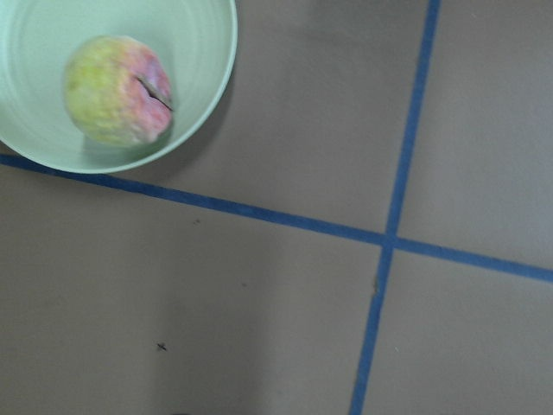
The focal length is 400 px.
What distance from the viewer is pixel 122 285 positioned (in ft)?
1.099

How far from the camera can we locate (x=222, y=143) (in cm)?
33.8

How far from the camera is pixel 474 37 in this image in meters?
0.336

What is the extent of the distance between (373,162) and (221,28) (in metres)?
0.165

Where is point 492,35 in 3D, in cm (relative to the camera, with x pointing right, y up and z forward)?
(18.1, 14.3, 33.5)

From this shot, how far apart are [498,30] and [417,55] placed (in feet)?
0.235

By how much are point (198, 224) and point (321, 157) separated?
0.386 ft

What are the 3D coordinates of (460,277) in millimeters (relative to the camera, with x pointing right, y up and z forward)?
(150, -59, 328)

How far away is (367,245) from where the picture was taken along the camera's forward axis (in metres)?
0.331

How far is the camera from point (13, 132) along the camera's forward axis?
32.1cm

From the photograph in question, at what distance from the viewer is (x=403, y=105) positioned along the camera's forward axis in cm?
33.5

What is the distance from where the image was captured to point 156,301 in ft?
1.095

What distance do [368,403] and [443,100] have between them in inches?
10.14

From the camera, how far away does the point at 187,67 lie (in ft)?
1.095

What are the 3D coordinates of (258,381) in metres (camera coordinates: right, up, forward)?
(-0.015, -0.144, 0.329)

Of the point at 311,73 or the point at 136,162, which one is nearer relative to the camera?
the point at 136,162

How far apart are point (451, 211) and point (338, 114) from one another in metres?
0.123

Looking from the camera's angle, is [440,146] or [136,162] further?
[440,146]

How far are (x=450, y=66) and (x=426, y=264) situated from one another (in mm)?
168

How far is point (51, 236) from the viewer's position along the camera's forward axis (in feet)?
1.110
